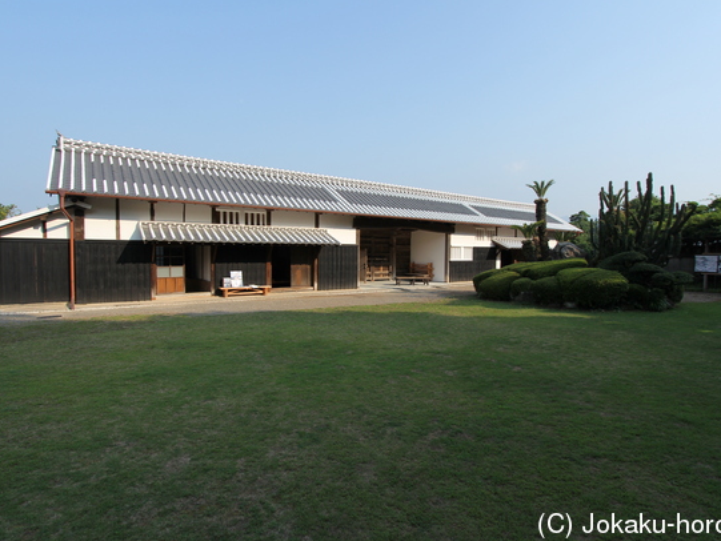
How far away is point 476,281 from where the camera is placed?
1607 cm

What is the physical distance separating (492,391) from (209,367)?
3711 mm

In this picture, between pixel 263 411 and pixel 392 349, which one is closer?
pixel 263 411

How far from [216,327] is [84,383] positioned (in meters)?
4.05

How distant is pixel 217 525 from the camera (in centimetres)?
245

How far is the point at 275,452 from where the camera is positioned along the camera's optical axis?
10.9 ft

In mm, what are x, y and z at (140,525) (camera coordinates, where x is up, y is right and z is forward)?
(-1474, -1269, 2445)

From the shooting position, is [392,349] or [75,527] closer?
[75,527]

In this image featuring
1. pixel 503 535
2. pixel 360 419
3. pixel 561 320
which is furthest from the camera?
pixel 561 320

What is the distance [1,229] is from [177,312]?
19.2ft

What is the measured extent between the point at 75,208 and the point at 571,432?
1477 cm

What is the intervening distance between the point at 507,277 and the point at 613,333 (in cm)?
647

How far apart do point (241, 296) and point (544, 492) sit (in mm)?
14407

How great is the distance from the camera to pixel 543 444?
347 centimetres

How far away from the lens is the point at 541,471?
3041 mm

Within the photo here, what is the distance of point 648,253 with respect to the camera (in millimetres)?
14182

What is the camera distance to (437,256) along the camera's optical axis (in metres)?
24.3

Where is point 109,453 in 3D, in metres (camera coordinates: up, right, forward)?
(-1.43, -1.96, 3.30)

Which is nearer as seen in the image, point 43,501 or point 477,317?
point 43,501

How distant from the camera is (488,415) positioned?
4.07 m

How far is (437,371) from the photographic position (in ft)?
18.5

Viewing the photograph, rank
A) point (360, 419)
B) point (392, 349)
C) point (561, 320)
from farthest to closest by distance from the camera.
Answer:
point (561, 320) → point (392, 349) → point (360, 419)

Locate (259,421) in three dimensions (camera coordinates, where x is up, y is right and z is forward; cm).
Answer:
(-141, -94, 393)
